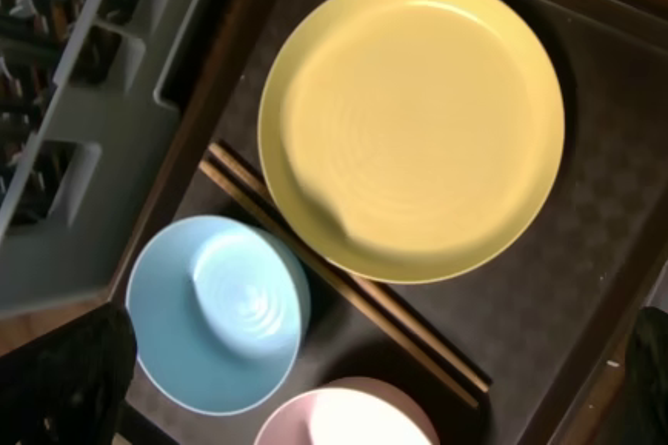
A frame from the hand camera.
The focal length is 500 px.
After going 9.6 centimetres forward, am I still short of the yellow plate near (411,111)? Yes.
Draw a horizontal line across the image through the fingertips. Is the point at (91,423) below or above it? Below.
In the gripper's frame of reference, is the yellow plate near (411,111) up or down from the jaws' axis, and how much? 2.9 centimetres down.
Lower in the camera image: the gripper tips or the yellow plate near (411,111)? The gripper tips.
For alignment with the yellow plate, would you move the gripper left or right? Right.
